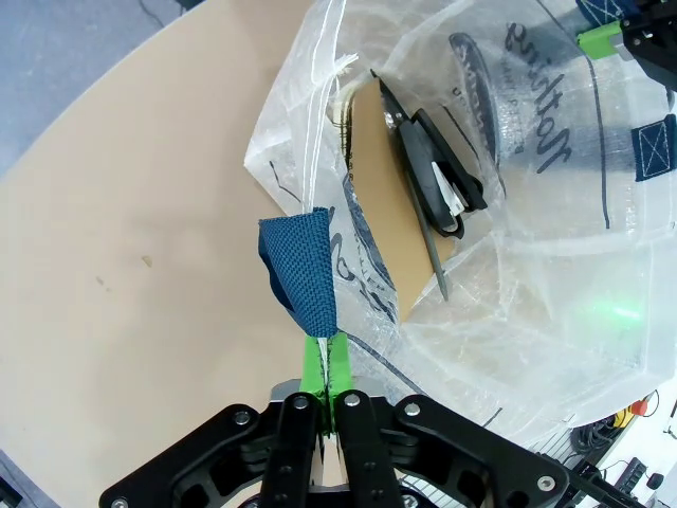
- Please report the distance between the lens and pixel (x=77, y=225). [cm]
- approximately 33 cm
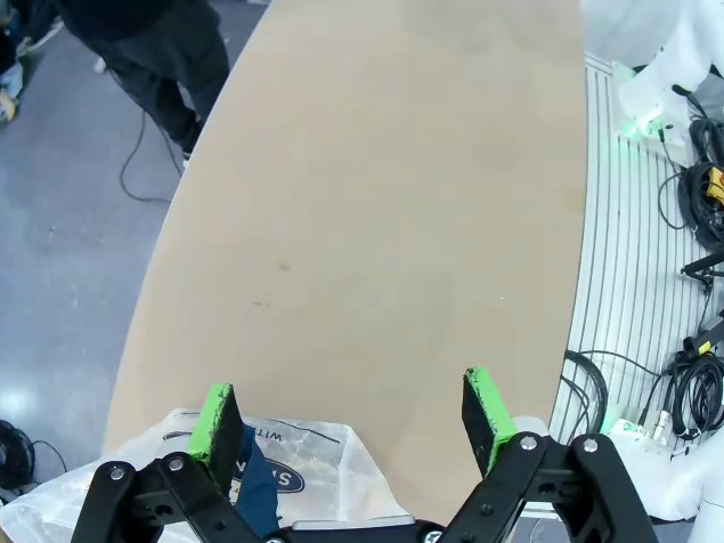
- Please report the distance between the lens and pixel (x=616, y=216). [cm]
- approximately 71 cm
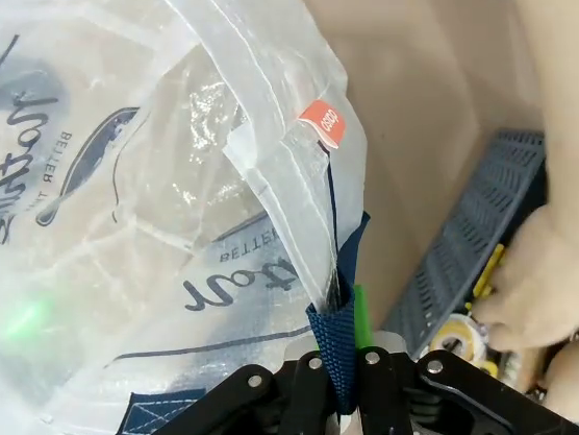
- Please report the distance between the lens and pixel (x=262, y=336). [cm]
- approximately 13 cm
